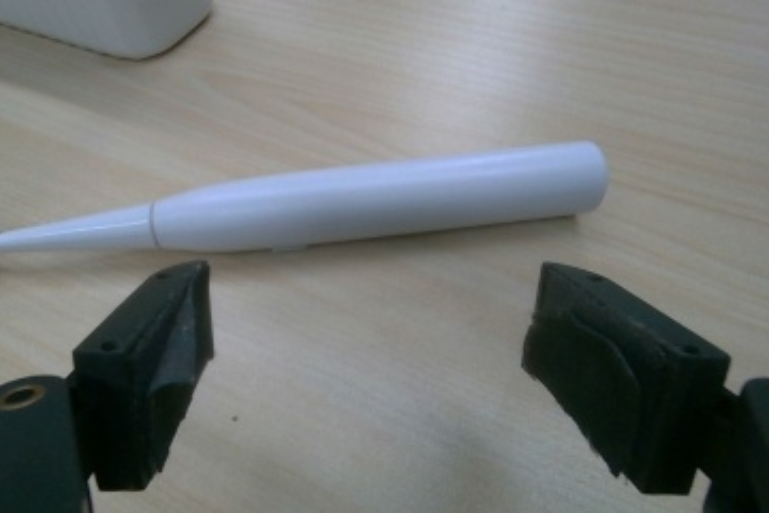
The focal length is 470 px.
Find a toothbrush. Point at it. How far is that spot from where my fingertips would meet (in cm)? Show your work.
Where the fingertips would meet: at (364, 283), depth ~ 11.2 cm
Toothbrush: at (293, 210), depth ~ 15.0 cm
Forward = object depth - fingertip depth = 15.0 - 11.2 = 3.8 cm
Right of the fingertips ~ -2.0 cm
Down from the fingertips ~ -2.1 cm
Total distance = sqrt(forward**2 + right**2 + down**2) = sqrt(3.8**2 + (-2.0)**2 + (-2.1)**2) = 4.8 cm
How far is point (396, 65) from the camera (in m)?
0.22
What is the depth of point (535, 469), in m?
0.12
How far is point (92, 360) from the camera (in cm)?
6.3
